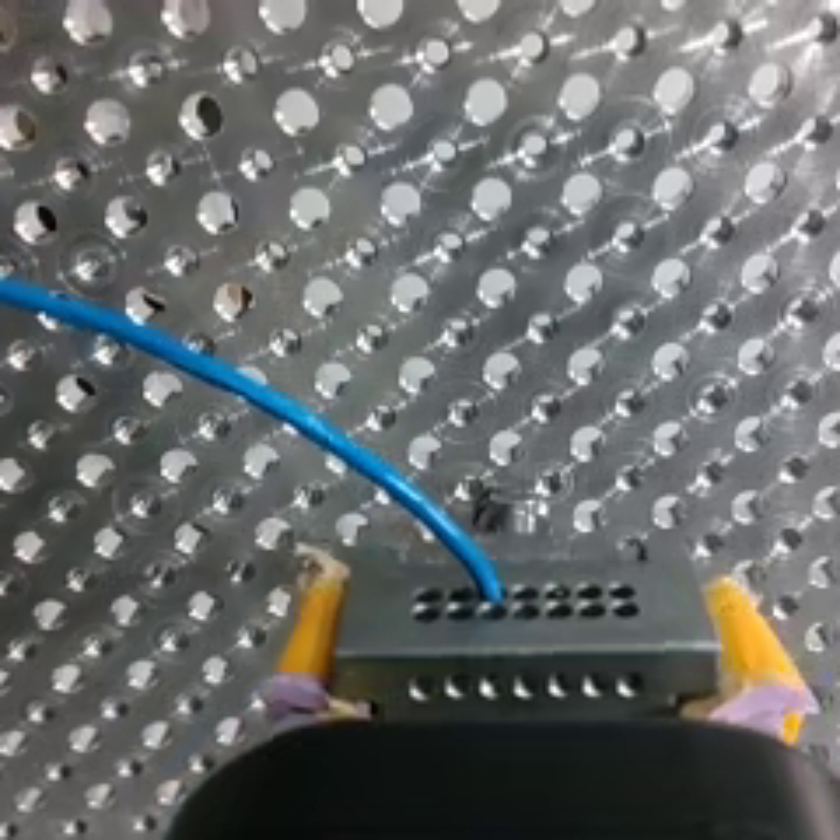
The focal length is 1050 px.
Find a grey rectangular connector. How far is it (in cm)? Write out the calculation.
Location: (540, 673)
Opposite edges: (330, 637), (712, 637)
Apparent size = 712 - 330 = 382 px
True size ≈ 4.2 cm
Distance = focal length * true size / apparent size = 1050 * 4.2 / 382 = 11.5 cm
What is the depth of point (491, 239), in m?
0.236
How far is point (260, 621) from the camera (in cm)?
27.6
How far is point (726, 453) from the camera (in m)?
0.259
